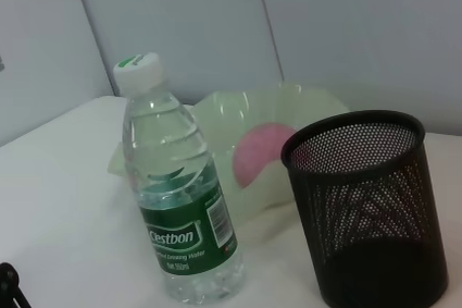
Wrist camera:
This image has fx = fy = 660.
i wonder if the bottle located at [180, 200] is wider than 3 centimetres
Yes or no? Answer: Yes
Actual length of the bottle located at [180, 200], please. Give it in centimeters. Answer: ~17.9 centimetres
